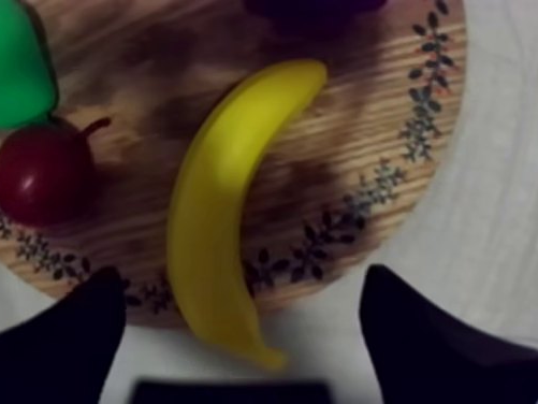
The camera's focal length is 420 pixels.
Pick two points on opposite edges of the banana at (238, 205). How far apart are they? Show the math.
Real span ≈ 12.4 cm
Edges: (219, 346), (258, 72)
Span in pixels = √((258 - 219)² + (346 - 72)²) = 277 px
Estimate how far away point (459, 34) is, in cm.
18.2
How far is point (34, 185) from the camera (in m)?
0.157
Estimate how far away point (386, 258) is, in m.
0.219
